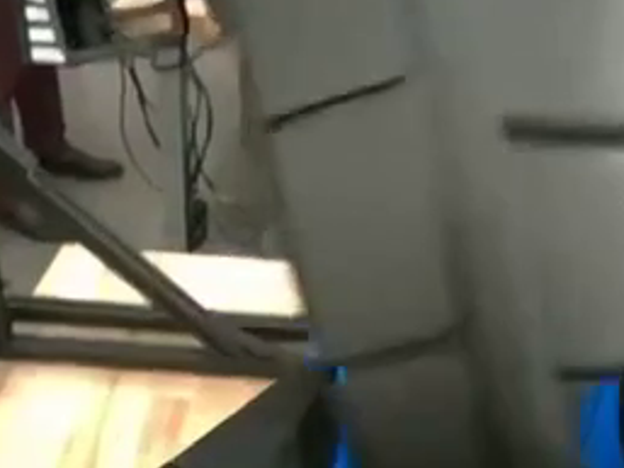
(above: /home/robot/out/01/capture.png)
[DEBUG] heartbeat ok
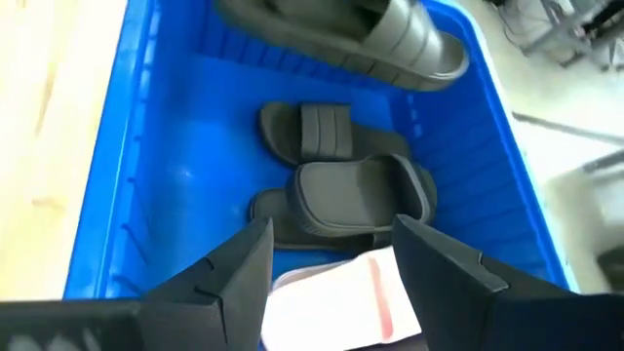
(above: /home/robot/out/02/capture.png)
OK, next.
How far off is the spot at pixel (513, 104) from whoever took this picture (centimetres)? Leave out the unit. 252.4
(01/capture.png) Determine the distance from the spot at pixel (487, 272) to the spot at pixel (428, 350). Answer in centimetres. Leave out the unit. 1.1
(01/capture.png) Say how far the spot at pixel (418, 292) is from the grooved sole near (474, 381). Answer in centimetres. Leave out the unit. 1.1
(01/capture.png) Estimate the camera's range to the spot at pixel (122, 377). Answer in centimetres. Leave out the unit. 74.5
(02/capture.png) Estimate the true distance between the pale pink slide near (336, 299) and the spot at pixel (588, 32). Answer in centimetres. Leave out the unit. 395.1
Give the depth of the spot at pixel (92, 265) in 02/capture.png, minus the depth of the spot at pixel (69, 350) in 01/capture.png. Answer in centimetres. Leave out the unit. -58.3
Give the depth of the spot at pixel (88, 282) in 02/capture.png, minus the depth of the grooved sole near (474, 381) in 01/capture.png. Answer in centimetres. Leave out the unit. 9.8
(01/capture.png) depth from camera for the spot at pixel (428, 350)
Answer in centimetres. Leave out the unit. 8.4
